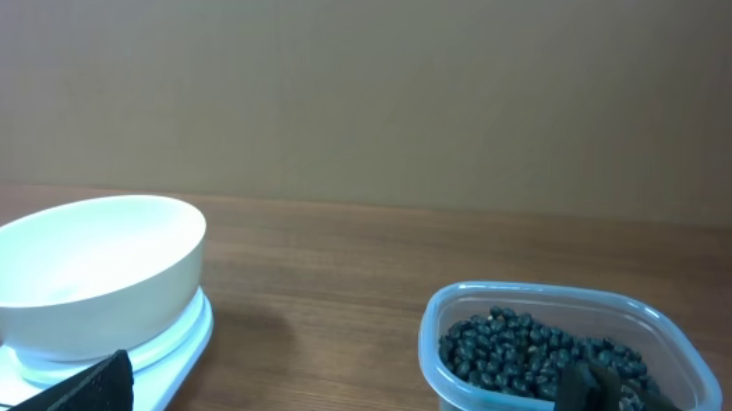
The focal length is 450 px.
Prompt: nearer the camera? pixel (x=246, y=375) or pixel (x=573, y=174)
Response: Pixel (x=246, y=375), I think.

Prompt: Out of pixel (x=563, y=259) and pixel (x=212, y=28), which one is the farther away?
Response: Pixel (x=212, y=28).

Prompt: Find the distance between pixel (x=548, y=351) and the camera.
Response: Approximately 29.4 centimetres.

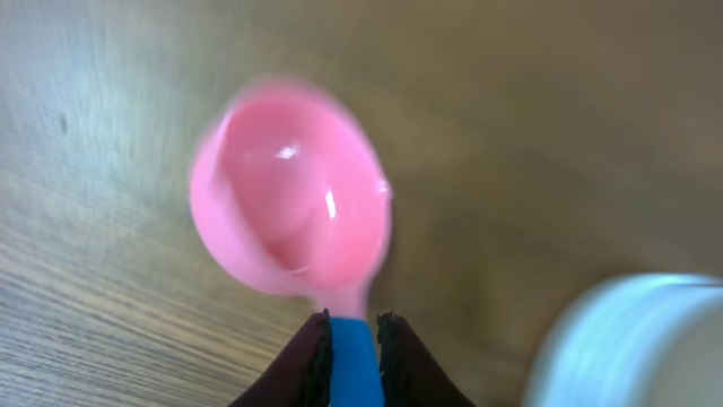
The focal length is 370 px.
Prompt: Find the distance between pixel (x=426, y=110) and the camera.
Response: Approximately 18.3 centimetres.

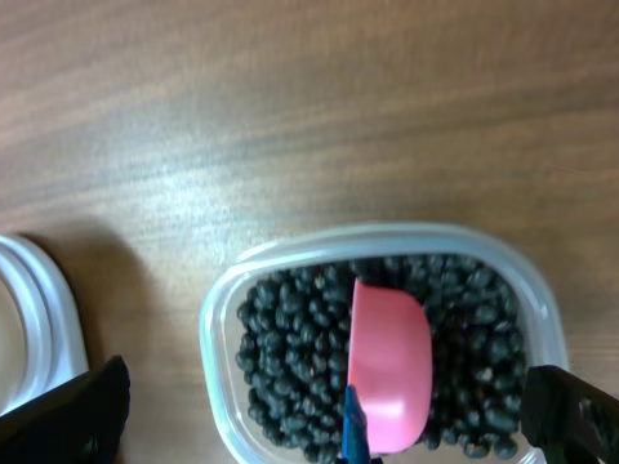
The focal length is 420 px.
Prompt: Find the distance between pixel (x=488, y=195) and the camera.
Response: Approximately 21.7 centimetres.

